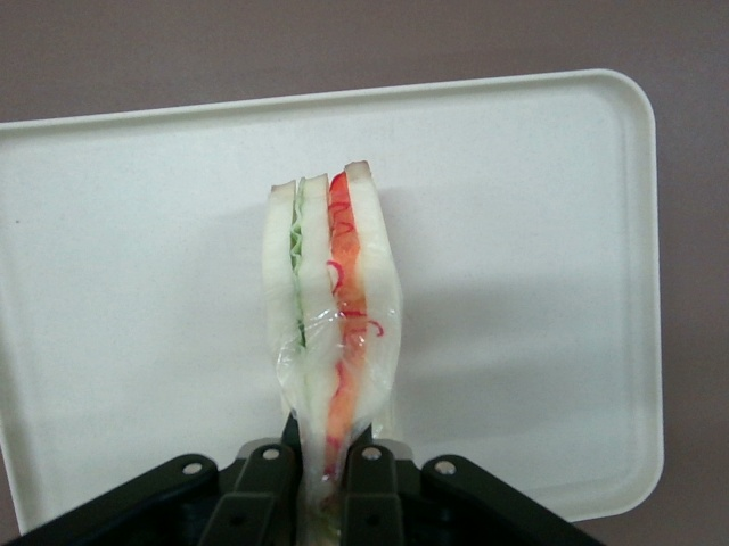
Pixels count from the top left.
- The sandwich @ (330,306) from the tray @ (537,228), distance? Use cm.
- Around 16.4 cm, point to point.
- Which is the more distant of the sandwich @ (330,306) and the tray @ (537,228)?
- That would be the tray.
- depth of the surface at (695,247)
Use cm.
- About 26.5 cm from the camera.
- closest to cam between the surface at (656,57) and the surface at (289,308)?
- That would be the surface at (289,308).
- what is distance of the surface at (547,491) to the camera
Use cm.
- Somewhere near 27.5 cm.
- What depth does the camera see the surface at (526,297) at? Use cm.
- Close to 26.0 cm.
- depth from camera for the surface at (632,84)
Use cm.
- I'd say 24.6 cm.
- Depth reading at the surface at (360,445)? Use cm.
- Somewhere near 12.4 cm.
